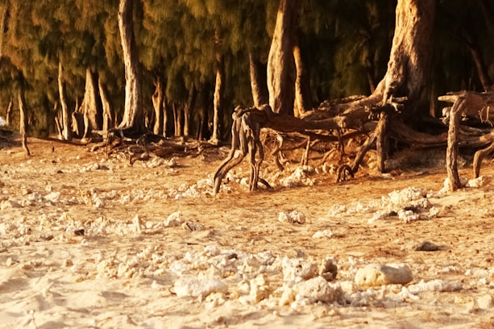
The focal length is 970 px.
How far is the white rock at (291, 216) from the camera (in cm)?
821.9
